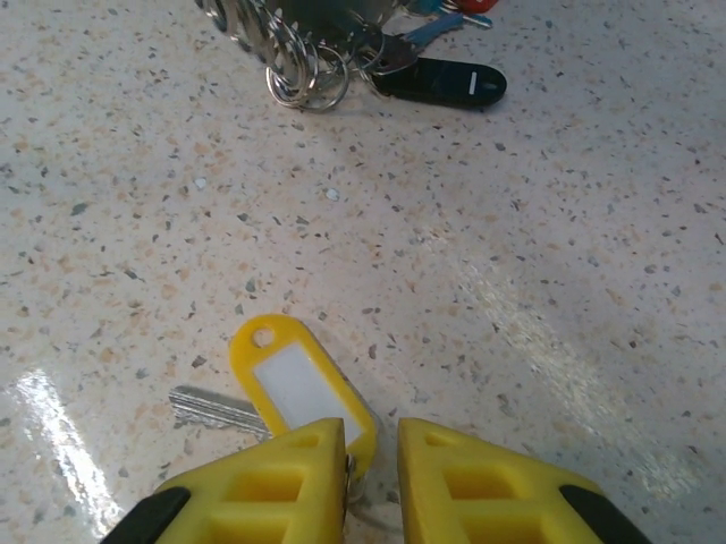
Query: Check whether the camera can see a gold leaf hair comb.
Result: No.
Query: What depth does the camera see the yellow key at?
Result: About 11.3 cm from the camera.
